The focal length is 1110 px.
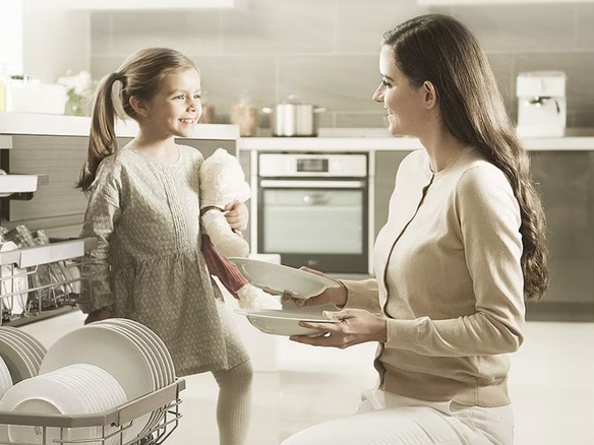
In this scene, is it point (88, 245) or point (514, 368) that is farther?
point (514, 368)

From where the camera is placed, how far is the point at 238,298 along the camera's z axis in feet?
8.24

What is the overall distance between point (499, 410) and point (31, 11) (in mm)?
4470

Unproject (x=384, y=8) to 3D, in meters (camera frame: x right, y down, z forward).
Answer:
(0.50, -1.21, 6.29)

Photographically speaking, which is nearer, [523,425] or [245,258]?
[245,258]

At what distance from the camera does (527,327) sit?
17.9 feet

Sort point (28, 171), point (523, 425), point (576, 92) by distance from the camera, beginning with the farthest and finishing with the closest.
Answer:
point (576, 92) > point (523, 425) > point (28, 171)

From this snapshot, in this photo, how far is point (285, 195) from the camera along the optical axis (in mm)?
5654

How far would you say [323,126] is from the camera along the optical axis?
634 cm

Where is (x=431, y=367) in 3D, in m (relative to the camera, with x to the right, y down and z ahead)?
(0.22, 0.24, 1.85)

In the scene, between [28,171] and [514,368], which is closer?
[28,171]

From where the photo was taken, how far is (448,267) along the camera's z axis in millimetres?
1812

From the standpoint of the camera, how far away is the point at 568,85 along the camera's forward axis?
6.07 m

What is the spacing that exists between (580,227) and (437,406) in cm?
387

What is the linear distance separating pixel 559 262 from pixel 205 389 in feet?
7.45

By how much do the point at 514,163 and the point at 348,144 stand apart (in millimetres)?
3719

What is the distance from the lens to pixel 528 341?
16.7 feet

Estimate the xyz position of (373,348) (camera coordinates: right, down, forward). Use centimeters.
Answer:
(34, 56, 492)

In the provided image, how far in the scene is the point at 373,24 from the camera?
631 cm

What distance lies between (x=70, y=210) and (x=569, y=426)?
178cm

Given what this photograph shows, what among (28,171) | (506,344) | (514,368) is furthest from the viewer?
(514,368)

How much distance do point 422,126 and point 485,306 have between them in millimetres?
352

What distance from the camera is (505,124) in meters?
1.88
